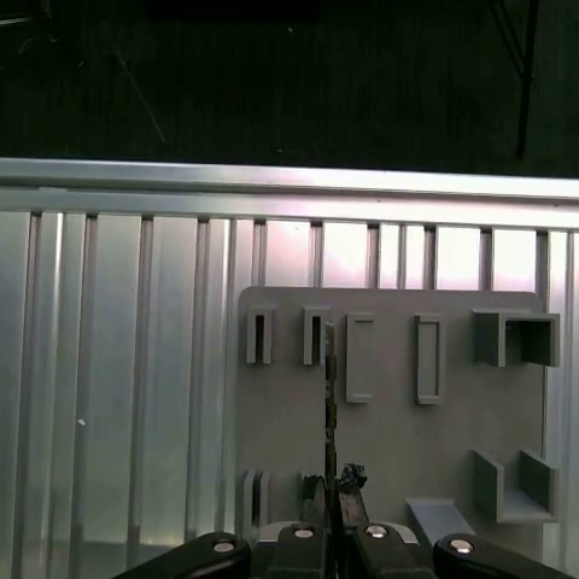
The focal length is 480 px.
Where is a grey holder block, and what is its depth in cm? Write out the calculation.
Pixel: (531, 503)
Edge pixels: (473, 487), (556, 487)
Size in pixels = 556 - 473 = 83 px
Physical size ~ 5.0 cm
Depth = focal length * physical size / size in pixels = 480 * 5.0 / 83 = 28.9 cm
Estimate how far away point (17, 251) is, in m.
0.33
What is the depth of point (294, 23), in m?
1.15
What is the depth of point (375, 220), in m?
0.33
